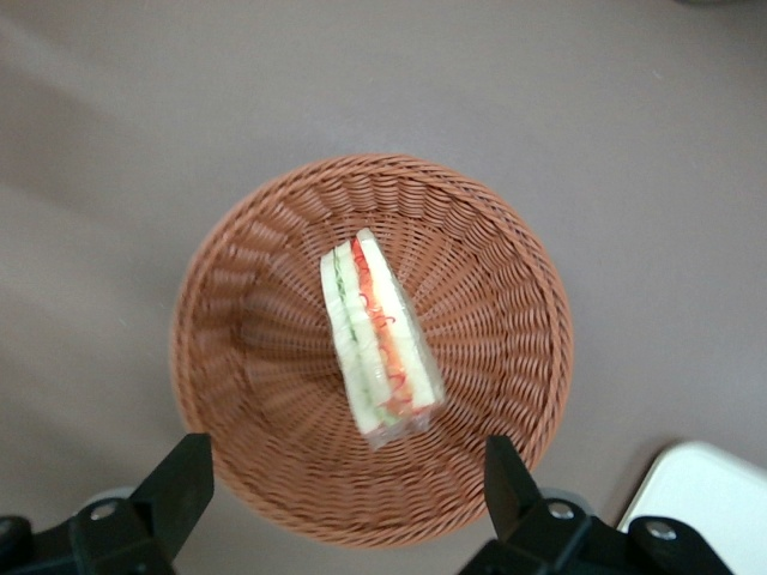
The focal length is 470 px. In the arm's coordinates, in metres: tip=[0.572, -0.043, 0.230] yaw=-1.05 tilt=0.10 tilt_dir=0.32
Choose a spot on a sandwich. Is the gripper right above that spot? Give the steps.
Sandwich: pixel (378, 342)
Spot straight below the gripper: (361, 369)
Offset right in the picture ≈ 0.010 m
Offset up in the picture ≈ 0.015 m
Picture right, in the arm's axes = (cos(yaw), sin(yaw)) = (cos(-1.05), sin(-1.05)) = (0.498, -0.867)
Picture up, in the arm's axes = (-sin(yaw), cos(yaw)) = (0.867, 0.498)
Move = offset right × picture right + offset up × picture up = 0.010 × (0.498, -0.867) + 0.015 × (0.867, 0.498) = (0.018, -0.001) m
Goal = tip + move = (0.572, -0.043) + (0.018, -0.001) = (0.590, -0.044) m
Length of the move = √(0.018² + (-0.001)²) = 0.018 m
Lined up (within 0.02 m)? 0.018 < 0.02, so yes
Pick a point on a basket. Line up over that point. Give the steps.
Basket: pixel (241, 397)
Spot straight below the gripper: (361, 369)
Offset right in the picture ≈ -0.101 m
Offset up in the picture ≈ -0.043 m
Picture right, in the arm's axes = (cos(yaw), sin(yaw)) = (cos(-1.05), sin(-1.05)) = (0.498, -0.867)
Picture up, in the arm's axes = (-sin(yaw), cos(yaw)) = (0.867, 0.498)
Move = offset right × picture right + offset up × picture up = -0.101 × (0.498, -0.867) + (-0.043) × (0.867, 0.498) = (-0.088, 0.066) m
Goal = tip + move = (0.572, -0.043) + (-0.088, 0.066) = (0.484, 0.023) m
Length of the move = √((-0.088)² + 0.066²) = 0.110 m
Lined up to begin with (within 0.02 m)? 0.110 ≥ 0.02, so no
